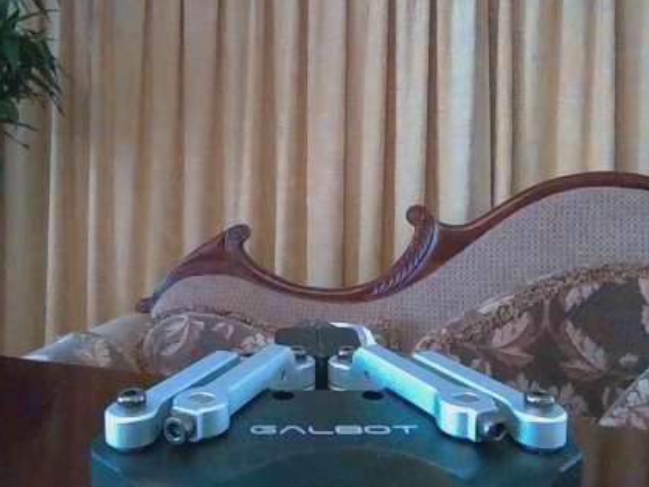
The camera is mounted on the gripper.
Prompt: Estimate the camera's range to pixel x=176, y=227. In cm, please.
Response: ~256.2cm.

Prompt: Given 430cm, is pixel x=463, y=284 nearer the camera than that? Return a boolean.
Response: True

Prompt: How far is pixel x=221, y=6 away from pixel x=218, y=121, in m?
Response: ~0.475m.

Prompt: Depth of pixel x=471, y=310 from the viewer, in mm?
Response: ~1609mm.

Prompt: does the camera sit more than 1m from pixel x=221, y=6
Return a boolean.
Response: True

